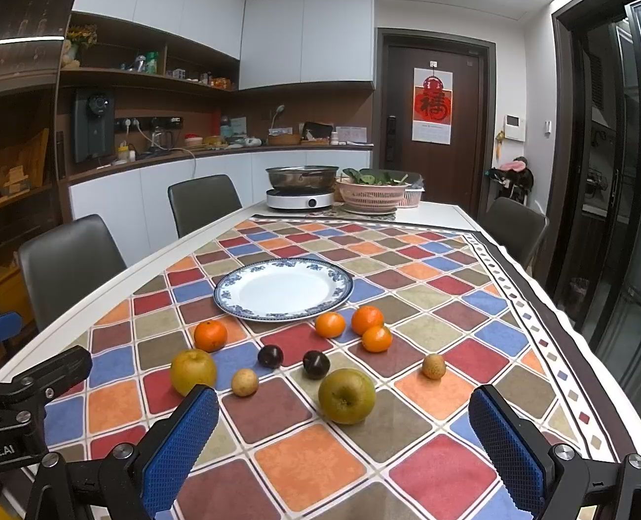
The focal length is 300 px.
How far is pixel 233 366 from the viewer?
0.309 m

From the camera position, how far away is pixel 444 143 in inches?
89.62

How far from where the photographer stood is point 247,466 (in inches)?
7.58

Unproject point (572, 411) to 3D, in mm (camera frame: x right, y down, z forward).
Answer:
(264, 151, 207)

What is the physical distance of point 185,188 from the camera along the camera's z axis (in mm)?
1049

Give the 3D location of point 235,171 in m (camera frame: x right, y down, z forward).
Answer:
(-0.579, -0.612, 1.964)

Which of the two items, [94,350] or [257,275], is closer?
[94,350]

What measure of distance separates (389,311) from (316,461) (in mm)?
253

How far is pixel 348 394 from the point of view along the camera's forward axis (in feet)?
0.732

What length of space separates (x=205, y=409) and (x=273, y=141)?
235.0 cm

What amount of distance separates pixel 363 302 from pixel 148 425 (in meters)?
0.329

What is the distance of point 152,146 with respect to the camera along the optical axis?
1545 millimetres

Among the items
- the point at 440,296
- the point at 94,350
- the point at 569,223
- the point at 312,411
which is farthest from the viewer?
the point at 569,223

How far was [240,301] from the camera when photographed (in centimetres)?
43.3

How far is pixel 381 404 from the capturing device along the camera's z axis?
0.255m

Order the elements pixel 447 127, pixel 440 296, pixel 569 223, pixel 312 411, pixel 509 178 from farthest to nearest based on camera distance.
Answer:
pixel 447 127
pixel 509 178
pixel 569 223
pixel 440 296
pixel 312 411

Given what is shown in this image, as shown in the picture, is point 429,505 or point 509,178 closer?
point 429,505

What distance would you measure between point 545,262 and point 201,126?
270.8 cm

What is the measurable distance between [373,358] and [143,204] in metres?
1.267

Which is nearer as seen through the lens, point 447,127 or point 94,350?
point 94,350

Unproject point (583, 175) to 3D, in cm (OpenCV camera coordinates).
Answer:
(163.7, -61.4, 134.9)

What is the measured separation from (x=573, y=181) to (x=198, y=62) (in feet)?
8.808

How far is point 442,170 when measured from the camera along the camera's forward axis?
7.732 feet
